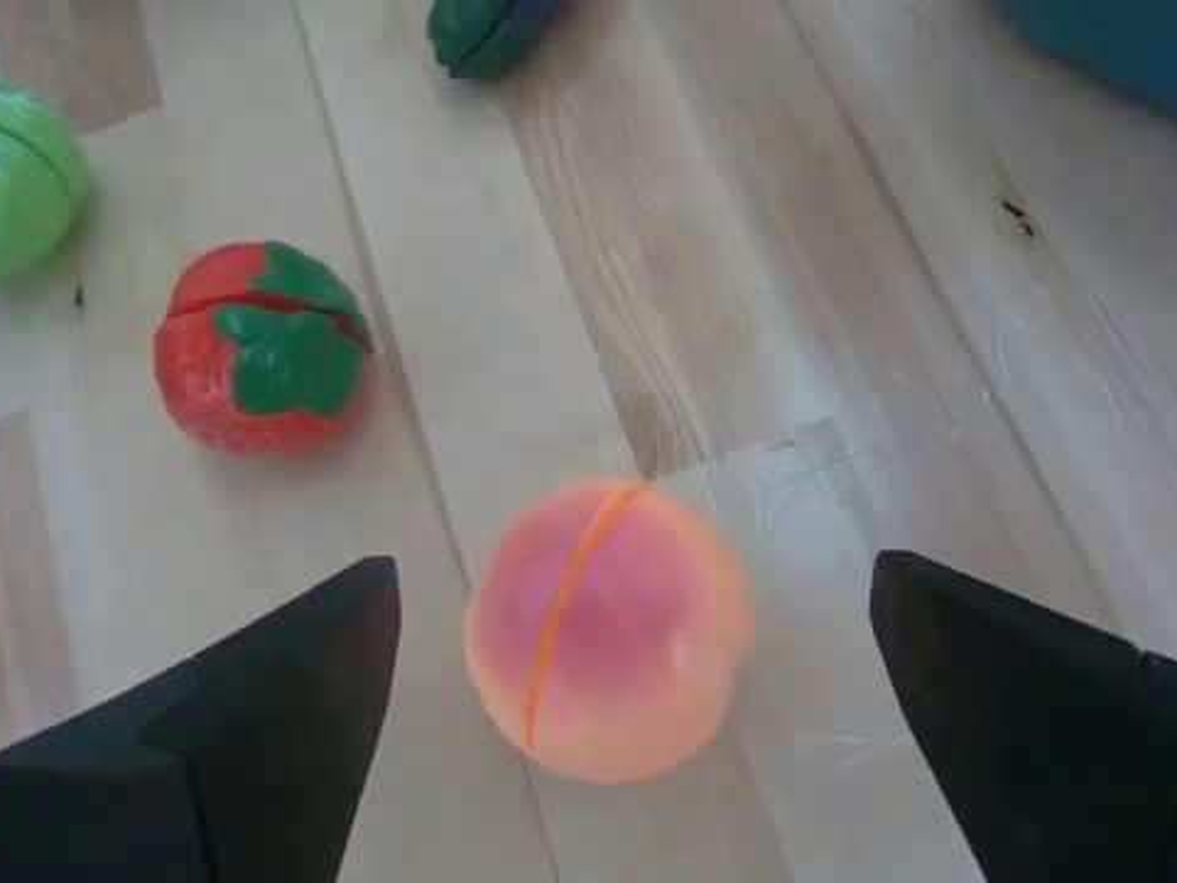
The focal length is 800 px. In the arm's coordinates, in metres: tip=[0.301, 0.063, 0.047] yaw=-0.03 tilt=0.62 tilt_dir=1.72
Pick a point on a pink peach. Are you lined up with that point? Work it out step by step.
Pink peach: at (609, 629)
Going straight down, the gripper lands at: (642, 592)
Error right in the image ≈ -0.005 m
Error up in the image ≈ -0.005 m
Image right, in the arm's axes = (cos(yaw), sin(yaw)) = (cos(-0.03), sin(-0.03)) = (1.000, -0.030)
Image up, in the arm's axes = (-sin(yaw), cos(yaw)) = (0.030, 1.000)
Move = error right × image right + error up × image up = -0.005 × (1.000, -0.030) + (-0.005) × (0.030, 1.000) = (-0.005, -0.005) m
Goal = tip + move = (0.301, 0.063) + (-0.005, -0.005) = (0.296, 0.058) m
Length of the move = √((-0.005)² + (-0.005)²) = 0.007 m
Lined up (within 0.02 m)? 0.007 < 0.02, so yes
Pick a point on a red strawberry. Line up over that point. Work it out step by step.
Red strawberry: at (261, 349)
Going straight down, the gripper lands at: (642, 592)
Error right in the image ≈ -0.072 m
Error up in the image ≈ 0.048 m
Image right, in the arm's axes = (cos(yaw), sin(yaw)) = (cos(-0.03), sin(-0.03)) = (1.000, -0.030)
Image up, in the arm's axes = (-sin(yaw), cos(yaw)) = (0.030, 1.000)
Move = error right × image right + error up × image up = -0.072 × (1.000, -0.030) + 0.048 × (0.030, 1.000) = (-0.071, 0.050) m
Goal = tip + move = (0.301, 0.063) + (-0.071, 0.050) = (0.230, 0.113) m
Length of the move = √((-0.071)² + 0.050²) = 0.087 m
Already lined up (within 0.02 m)? 0.087 ≥ 0.02, so no
